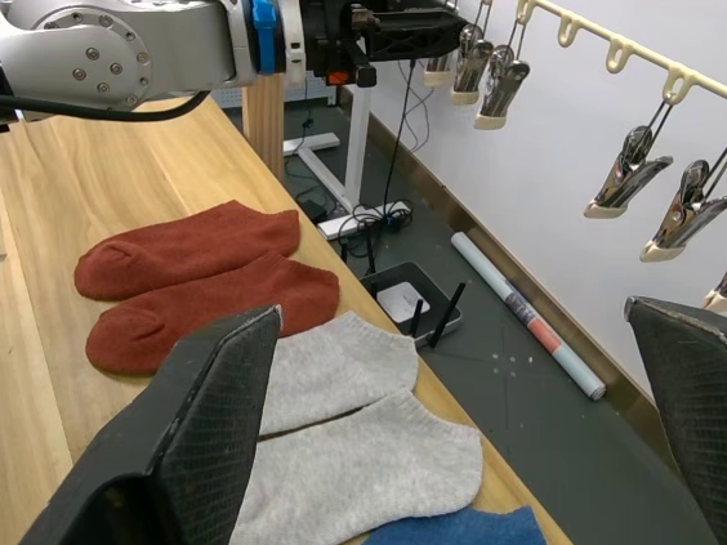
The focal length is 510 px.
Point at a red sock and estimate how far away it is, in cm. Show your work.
Position in the image: (135, 333)
Edge pixels: (86, 349), (335, 278)
Size in the image = √((335 - 86)² + (349 - 278)²) = 259 px
True size ≈ 20.8 cm
Depth = focal length · true size / size in the image = 510 · 20.8 / 259 = 41.0 cm
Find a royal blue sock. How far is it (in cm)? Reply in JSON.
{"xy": [468, 541], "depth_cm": 31.8}
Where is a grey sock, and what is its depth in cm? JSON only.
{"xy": [337, 367], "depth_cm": 40.5}
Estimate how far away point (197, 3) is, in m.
0.289
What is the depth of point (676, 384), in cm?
8.8
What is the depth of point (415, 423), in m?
0.380
